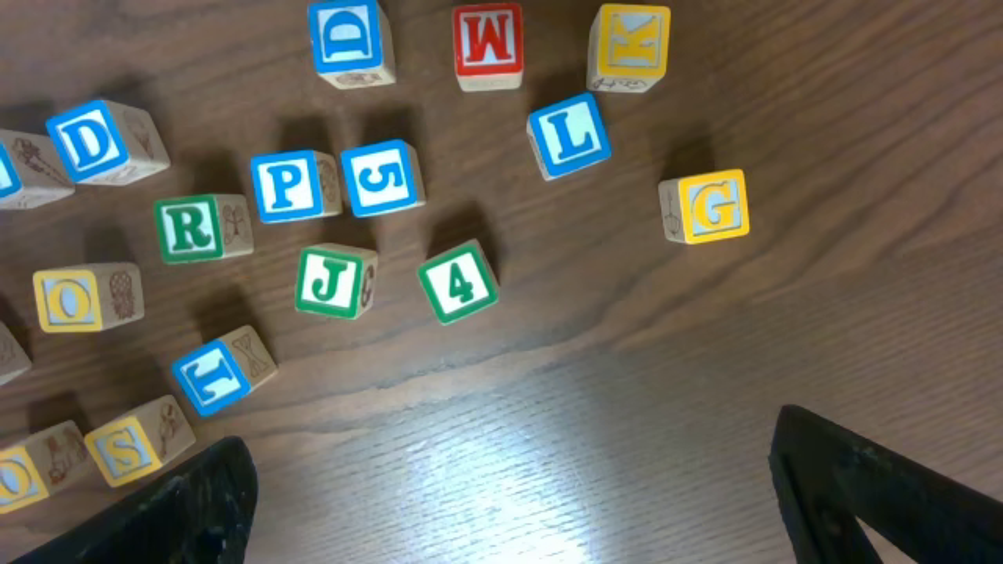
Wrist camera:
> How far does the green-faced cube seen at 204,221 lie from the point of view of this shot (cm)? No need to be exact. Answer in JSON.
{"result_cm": 23}
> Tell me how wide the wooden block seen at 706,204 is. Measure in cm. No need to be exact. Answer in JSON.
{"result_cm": 4}
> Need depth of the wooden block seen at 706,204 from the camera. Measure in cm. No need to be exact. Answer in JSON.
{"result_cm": 23}
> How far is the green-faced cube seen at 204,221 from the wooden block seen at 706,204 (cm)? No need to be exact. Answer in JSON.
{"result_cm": 23}
